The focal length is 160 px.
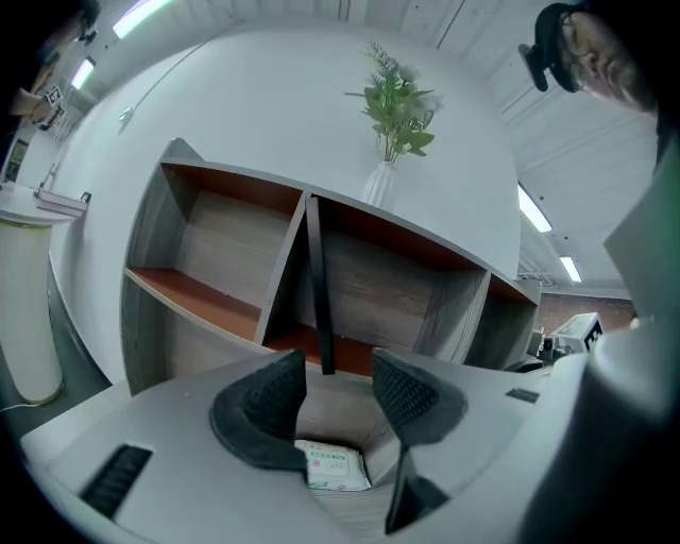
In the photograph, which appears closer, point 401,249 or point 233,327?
point 233,327

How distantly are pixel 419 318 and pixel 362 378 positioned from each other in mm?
217

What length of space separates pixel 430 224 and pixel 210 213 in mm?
517

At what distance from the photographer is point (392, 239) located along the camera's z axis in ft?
0.856

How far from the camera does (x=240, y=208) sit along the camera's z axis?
30.6cm

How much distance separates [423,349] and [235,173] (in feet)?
1.528

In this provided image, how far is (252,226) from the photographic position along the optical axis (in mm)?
309

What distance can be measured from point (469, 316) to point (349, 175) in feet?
1.208

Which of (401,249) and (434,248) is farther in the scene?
(401,249)

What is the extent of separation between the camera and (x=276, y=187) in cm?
19.8

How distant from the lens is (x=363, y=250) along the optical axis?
12.99 inches

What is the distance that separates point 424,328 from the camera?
0.329 meters

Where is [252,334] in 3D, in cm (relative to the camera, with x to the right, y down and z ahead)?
(-12.1, 8.7, 20.0)

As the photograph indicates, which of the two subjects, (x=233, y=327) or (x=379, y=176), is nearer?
(x=233, y=327)

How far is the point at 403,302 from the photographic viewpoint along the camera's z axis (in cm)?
33.9

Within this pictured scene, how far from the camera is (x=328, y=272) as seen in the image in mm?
325

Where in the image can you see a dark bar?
[316,286]

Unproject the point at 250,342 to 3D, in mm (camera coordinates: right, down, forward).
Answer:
(-113, 90, 180)
